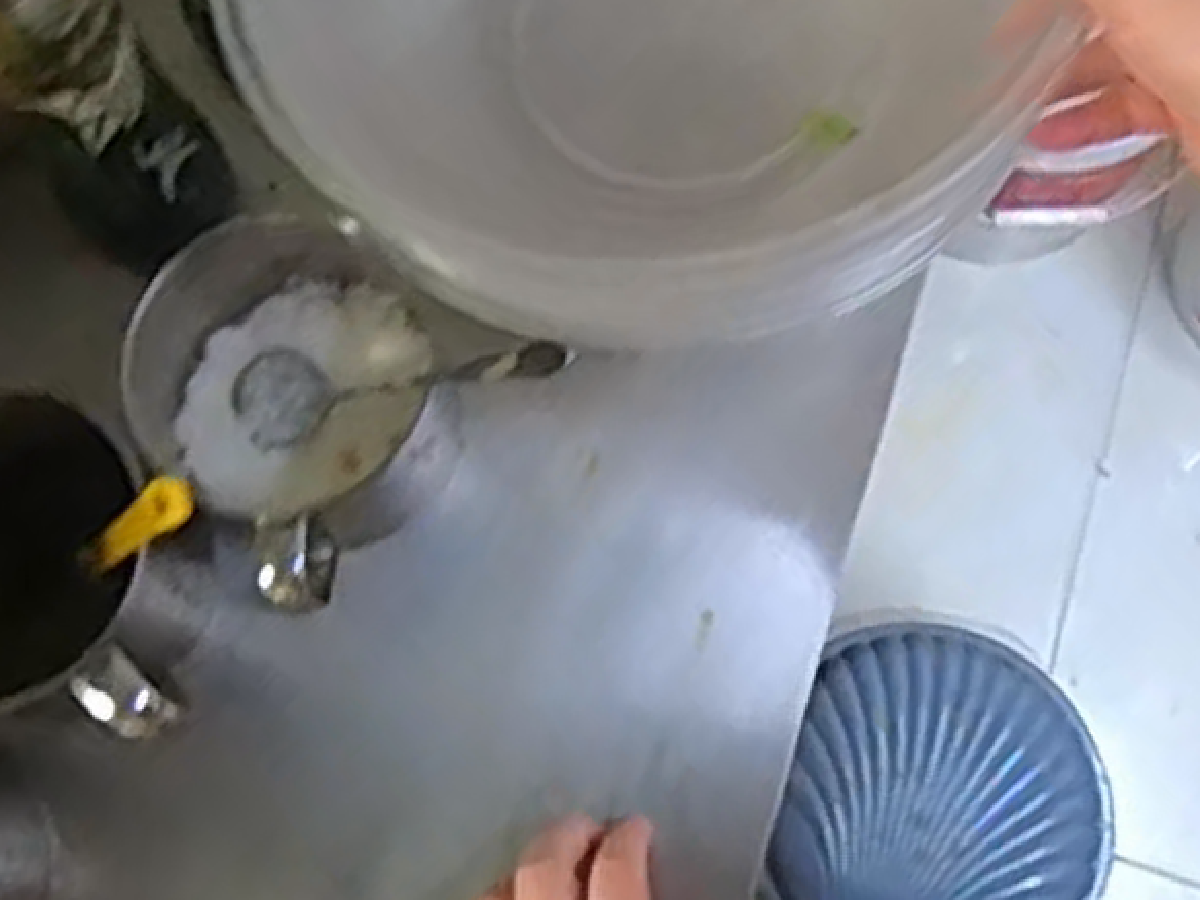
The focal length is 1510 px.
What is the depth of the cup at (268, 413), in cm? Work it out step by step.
Edges: (193, 241), (392, 536)
Real size ≈ 13.8 cm
Size in the image = √((392 − 193)² + (536 − 241)²) = 356 px
Depth = focal length × real size ÷ size in the image = 1510 × 13.8 ÷ 356 = 58.5 cm
